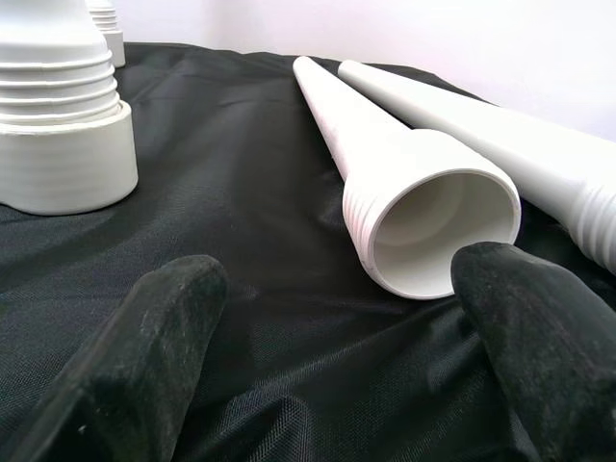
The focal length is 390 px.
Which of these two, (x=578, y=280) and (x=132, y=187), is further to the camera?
(x=132, y=187)

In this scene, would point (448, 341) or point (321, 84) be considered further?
point (321, 84)

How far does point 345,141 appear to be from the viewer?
155 millimetres

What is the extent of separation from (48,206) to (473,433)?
0.163 metres

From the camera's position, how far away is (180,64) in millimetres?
449

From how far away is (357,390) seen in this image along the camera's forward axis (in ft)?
0.324

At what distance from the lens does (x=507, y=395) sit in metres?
0.077

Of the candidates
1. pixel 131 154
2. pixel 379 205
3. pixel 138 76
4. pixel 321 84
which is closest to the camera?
pixel 379 205

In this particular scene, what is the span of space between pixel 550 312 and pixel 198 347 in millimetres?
67

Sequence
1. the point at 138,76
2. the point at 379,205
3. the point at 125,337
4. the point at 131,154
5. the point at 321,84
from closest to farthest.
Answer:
the point at 125,337
the point at 379,205
the point at 131,154
the point at 321,84
the point at 138,76

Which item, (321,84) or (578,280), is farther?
(321,84)

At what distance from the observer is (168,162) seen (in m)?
0.205

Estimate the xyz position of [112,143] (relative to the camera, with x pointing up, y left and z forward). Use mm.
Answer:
(32, 78, 153)

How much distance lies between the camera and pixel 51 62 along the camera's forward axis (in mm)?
131

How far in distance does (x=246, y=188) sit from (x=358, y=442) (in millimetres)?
126

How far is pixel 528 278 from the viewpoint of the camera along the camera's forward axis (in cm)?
7.1

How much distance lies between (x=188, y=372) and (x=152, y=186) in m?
0.124

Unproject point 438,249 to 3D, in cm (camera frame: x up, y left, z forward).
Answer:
(-0.9, -4.6, 13.7)

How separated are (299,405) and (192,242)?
0.251 ft

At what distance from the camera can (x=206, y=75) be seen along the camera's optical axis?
1.362 ft

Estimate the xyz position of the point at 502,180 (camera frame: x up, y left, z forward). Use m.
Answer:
(0.012, -0.054, 0.106)

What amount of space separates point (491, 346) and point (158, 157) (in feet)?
0.615

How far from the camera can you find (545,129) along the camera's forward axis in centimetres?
17.0
